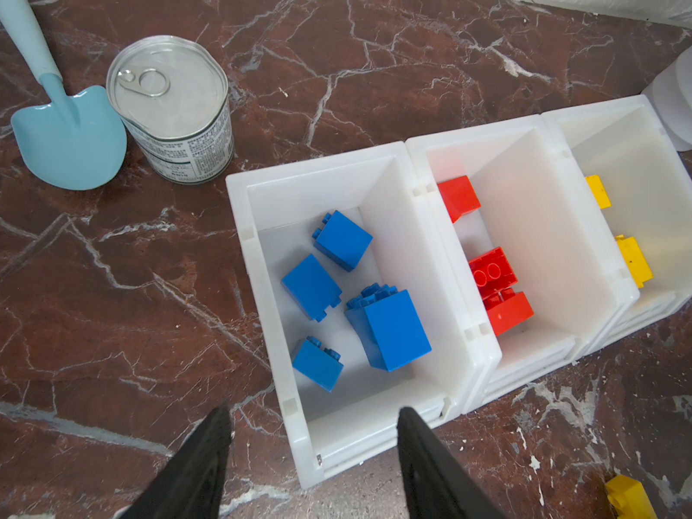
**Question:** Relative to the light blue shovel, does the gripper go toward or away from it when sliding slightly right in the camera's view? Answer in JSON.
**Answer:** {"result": "away from"}

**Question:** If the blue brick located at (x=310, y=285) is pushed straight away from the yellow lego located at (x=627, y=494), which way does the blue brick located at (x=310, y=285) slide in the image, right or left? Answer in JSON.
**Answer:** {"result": "left"}

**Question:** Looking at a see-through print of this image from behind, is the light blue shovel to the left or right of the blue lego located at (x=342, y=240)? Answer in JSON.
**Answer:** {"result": "right"}

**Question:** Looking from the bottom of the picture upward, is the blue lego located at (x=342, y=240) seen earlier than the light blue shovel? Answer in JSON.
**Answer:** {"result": "yes"}

